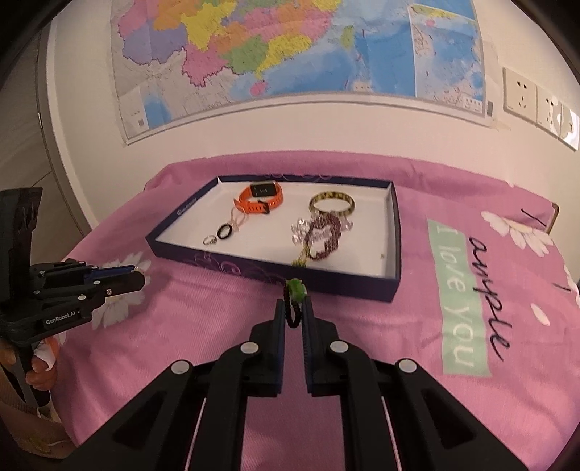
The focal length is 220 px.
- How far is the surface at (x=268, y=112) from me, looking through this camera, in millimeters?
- ~361 millimeters.
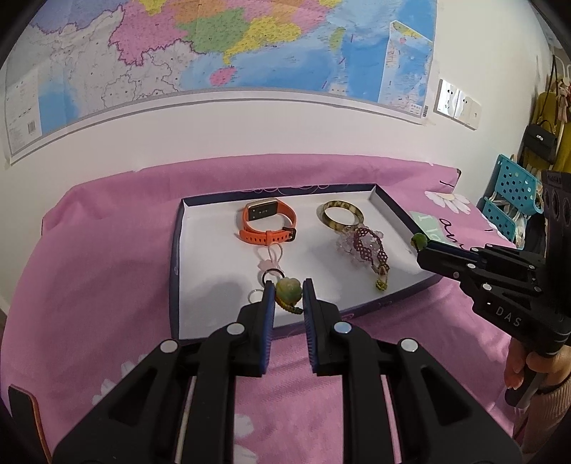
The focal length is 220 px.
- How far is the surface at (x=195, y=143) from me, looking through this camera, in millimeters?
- ~305 millimeters.
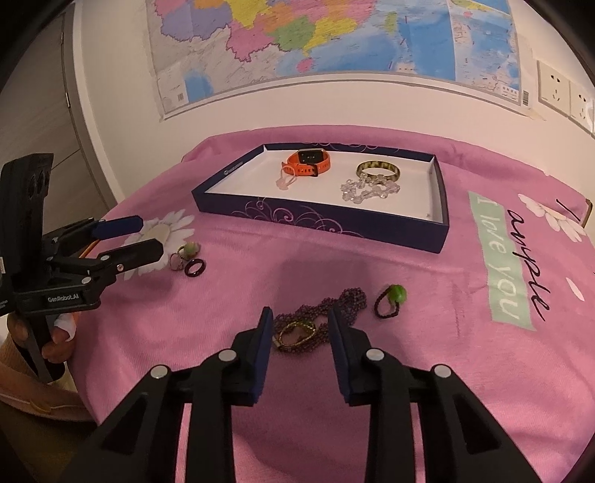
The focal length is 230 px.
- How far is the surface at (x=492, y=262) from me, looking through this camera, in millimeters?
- ~155 millimeters.
